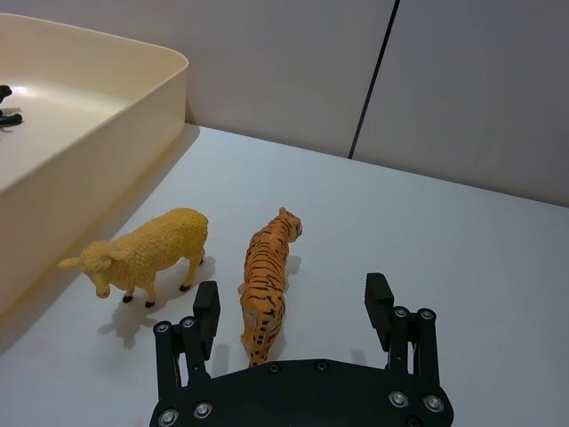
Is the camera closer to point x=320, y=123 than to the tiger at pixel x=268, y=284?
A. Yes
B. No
B. No
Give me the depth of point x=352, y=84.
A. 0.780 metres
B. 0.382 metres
B. 0.382 metres
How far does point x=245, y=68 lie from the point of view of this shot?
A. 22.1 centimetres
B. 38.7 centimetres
B. 38.7 centimetres
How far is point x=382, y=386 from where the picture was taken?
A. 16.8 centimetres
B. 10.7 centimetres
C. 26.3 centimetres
B. 10.7 centimetres
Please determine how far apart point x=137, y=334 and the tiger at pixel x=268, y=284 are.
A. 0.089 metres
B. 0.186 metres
A. 0.089 metres
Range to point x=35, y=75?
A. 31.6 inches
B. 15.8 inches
B. 15.8 inches
